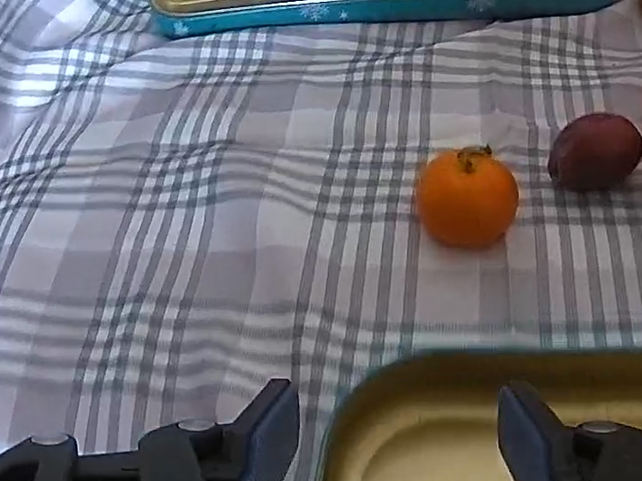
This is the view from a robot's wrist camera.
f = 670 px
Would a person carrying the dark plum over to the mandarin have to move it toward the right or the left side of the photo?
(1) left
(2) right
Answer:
1
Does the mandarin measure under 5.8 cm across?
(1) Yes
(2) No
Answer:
1
